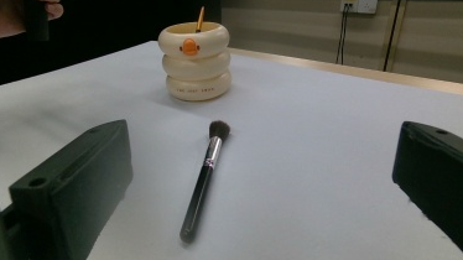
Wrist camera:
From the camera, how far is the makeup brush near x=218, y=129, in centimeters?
Close to 30.1 cm.

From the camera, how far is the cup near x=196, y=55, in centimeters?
Close to 35.3 cm.

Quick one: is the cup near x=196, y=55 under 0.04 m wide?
nope

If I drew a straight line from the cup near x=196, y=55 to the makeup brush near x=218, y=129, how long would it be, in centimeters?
Estimated: 11.2 cm.

